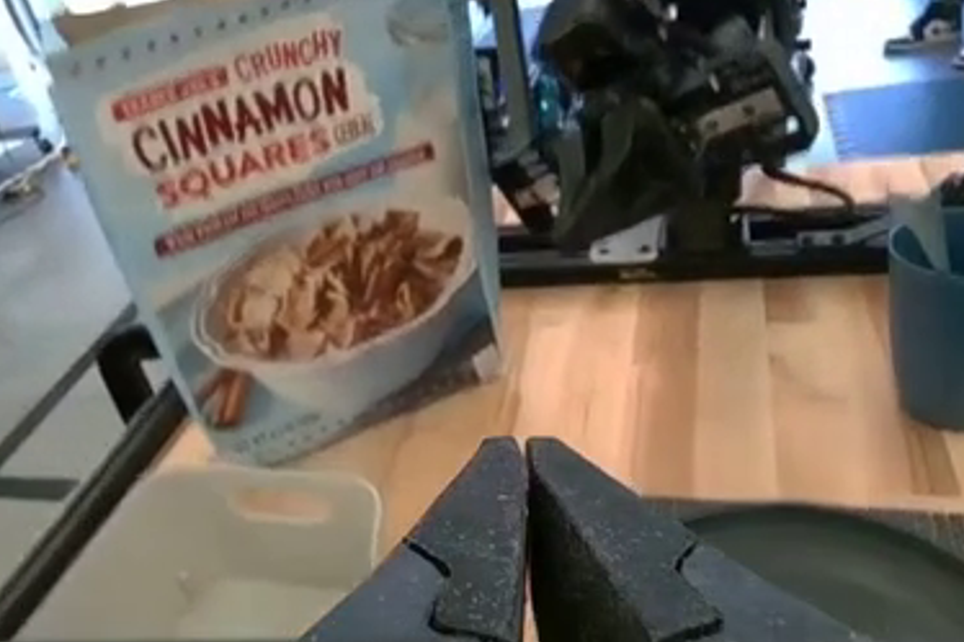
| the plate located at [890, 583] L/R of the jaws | Right. |
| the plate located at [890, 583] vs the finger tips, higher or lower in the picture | Lower. |
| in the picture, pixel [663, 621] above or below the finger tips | Below. |
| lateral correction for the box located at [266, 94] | Left. |
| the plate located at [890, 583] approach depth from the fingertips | 21.5 cm. |
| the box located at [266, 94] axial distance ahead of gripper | 34.1 cm. |
